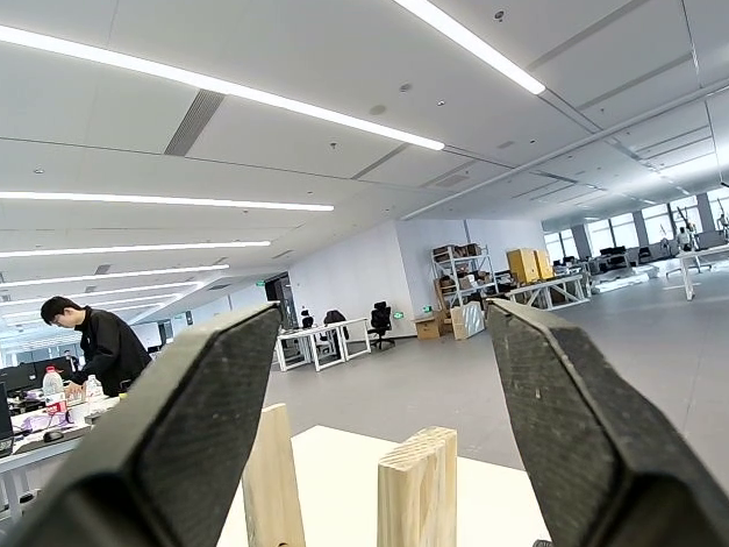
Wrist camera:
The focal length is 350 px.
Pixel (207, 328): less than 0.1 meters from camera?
Yes
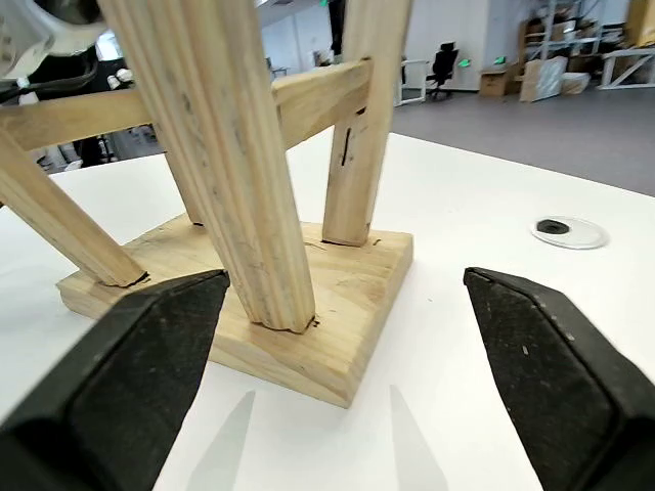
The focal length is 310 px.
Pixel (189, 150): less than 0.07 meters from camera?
No
